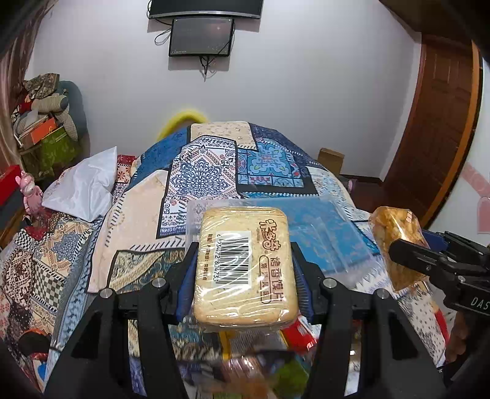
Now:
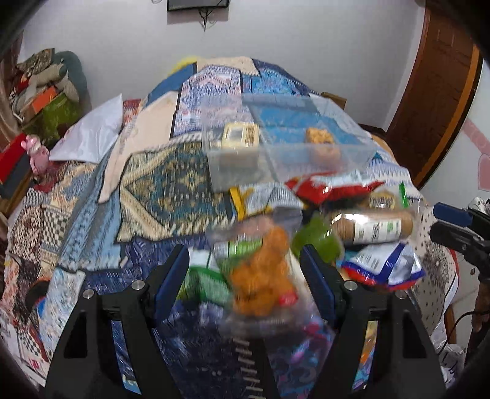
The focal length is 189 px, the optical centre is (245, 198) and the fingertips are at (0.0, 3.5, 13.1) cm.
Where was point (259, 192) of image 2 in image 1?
[243, 336]
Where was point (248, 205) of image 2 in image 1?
[232, 347]
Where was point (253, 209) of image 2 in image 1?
[237, 352]
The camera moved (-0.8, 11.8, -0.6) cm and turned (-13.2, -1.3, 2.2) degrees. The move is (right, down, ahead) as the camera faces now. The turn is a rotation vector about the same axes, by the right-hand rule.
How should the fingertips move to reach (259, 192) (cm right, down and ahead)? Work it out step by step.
Same point in image 1: (243, 336)
Lens distortion: too large to triangulate
Depth by eye ≈ 20.9 cm
Right of the camera = (x - centre x) · depth / focal length = (259 - 245) · 20.9 / 189 = 1.5 cm
Down from the camera = (y - centre y) · depth / focal length = (192 - 198) · 20.9 / 189 = -0.7 cm
Offset = (right, down, depth) - fingertips = (1.5, -0.7, 20.9) - (0.0, 3.5, 13.1) = (1.5, -4.2, 7.8) cm
If I closed now, would that point be between the fingertips? no
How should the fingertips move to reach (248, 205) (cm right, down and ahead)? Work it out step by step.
Same point in image 1: (232, 347)
Lens distortion: too large to triangulate
Depth by eye ≈ 20.1 cm
Right of the camera = (x - centre x) · depth / focal length = (248 - 245) · 20.1 / 189 = 0.3 cm
Down from the camera = (y - centre y) · depth / focal length = (205 - 198) · 20.1 / 189 = 0.7 cm
Offset = (right, down, depth) - fingertips = (0.3, 0.7, 20.1) - (0.0, 3.5, 13.1) = (0.3, -2.8, 7.0) cm
If I closed now, would that point be between the fingertips? no
